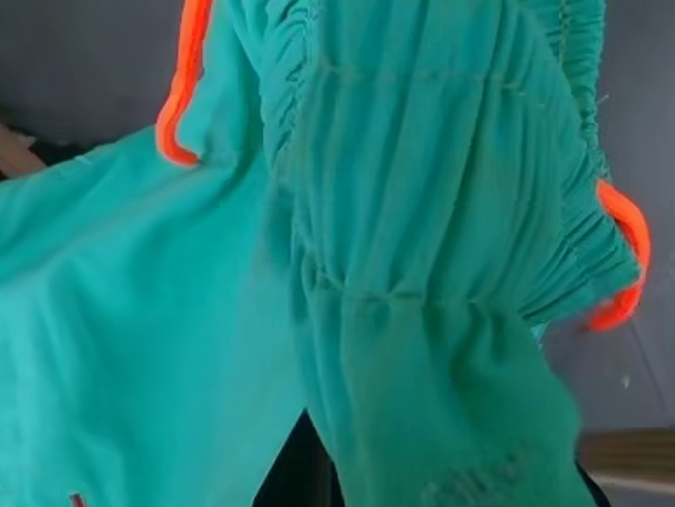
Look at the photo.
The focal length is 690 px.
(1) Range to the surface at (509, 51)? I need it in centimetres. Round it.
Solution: 7
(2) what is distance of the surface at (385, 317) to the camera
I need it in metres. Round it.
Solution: 0.07
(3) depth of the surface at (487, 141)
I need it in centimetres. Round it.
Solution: 7
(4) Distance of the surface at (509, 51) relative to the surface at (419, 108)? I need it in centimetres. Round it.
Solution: 1
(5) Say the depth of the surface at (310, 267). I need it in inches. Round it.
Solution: 3
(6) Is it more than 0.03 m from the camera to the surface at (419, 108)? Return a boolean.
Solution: True
